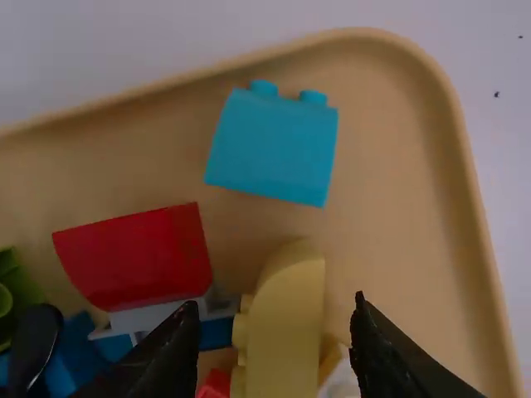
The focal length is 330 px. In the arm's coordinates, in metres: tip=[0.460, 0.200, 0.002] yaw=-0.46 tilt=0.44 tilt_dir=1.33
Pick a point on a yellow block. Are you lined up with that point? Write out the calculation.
Yellow block: pixel (286, 340)
Where the gripper would land: (274, 319)
Gap right in the picture ~ 0.004 m
Gap up in the picture ~ -0.004 m
Picture right, in the arm's axes = (cos(yaw), sin(yaw)) = (cos(-0.46), sin(-0.46)) = (0.896, -0.444)
Picture up, in the arm's axes = (-sin(yaw), cos(yaw)) = (0.444, 0.896)
Move = gap right * picture right + gap up * picture up = 0.004 * (0.896, -0.444) + (-0.004) * (0.444, 0.896) = (0.002, -0.005) m
New position = tip + move = (0.460, 0.200) + (0.002, -0.005) = (0.462, 0.195) m
Length of the move = sqrt(0.002**2 + (-0.005)**2) = 0.005 m
Lined up (within 0.02 m)? 0.005 < 0.02, so yes
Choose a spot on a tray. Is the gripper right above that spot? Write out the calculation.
Tray: pixel (431, 75)
Where the gripper would land: (274, 319)
Gap right in the picture ~ 0.050 m
Gap up in the picture ~ 0.075 m
Picture right, in the arm's axes = (cos(yaw), sin(yaw)) = (cos(-0.46), sin(-0.46)) = (0.896, -0.444)
Picture up, in the arm's axes = (-sin(yaw), cos(yaw)) = (0.444, 0.896)
Move = gap right * picture right + gap up * picture up = 0.050 * (0.896, -0.444) + 0.075 * (0.444, 0.896) = (0.078, 0.045) m
New position = tip + move = (0.460, 0.200) + (0.078, 0.045) = (0.538, 0.245) m
Length of the move = sqrt(0.078**2 + 0.045**2) = 0.090 m
Lined up (within 0.02 m)? 0.090 >= 0.02, so no
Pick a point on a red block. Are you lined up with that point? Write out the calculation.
Red block: pixel (137, 253)
Where the gripper would land: (274, 319)
Gap right in the picture ~ -0.039 m
Gap up in the picture ~ 0.020 m
Picture right, in the arm's axes = (cos(yaw), sin(yaw)) = (cos(-0.46), sin(-0.46)) = (0.896, -0.444)
Picture up, in the arm's axes = (-sin(yaw), cos(yaw)) = (0.444, 0.896)
Move = gap right * picture right + gap up * picture up = -0.039 * (0.896, -0.444) + 0.020 * (0.444, 0.896) = (-0.026, 0.035) m
New position = tip + move = (0.460, 0.200) + (-0.026, 0.035) = (0.434, 0.235) m
Length of the move = sqrt((-0.026)**2 + 0.035**2) = 0.044 m
Lined up (within 0.02 m)? 0.044 >= 0.02, so no
